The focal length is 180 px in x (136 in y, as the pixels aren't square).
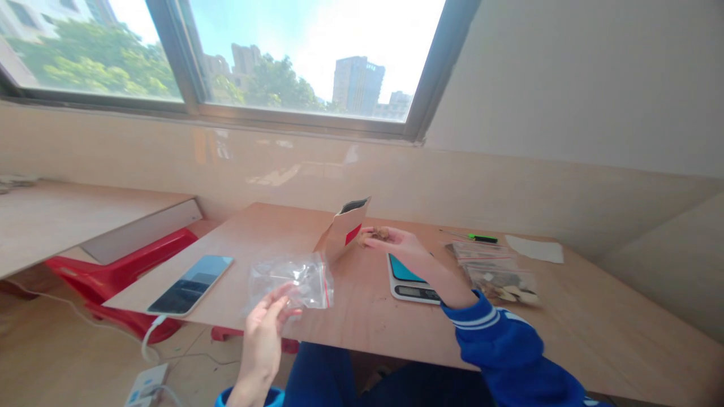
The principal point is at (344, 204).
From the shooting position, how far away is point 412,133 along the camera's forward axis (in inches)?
21.65

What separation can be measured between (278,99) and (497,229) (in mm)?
3981

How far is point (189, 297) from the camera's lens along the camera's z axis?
357 millimetres

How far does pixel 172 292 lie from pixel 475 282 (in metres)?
0.662

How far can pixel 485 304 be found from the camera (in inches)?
9.34

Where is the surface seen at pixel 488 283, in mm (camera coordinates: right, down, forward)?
(344, 252, 433)

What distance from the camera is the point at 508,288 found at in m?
0.427

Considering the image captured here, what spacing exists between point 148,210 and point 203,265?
1.612 ft

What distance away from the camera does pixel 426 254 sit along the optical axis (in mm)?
276

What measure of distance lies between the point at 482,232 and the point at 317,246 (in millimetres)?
643

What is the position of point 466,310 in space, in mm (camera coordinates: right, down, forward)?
(157, 184, 235)

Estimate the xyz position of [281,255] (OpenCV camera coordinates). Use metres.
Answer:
(-0.173, 0.181, 0.486)

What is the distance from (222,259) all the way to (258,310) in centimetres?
26.9

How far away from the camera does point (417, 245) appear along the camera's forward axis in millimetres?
287

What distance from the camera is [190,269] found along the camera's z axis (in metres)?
0.423

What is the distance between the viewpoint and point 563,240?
2.162 ft

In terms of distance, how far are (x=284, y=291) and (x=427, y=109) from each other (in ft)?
2.187

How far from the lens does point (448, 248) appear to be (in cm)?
57.5
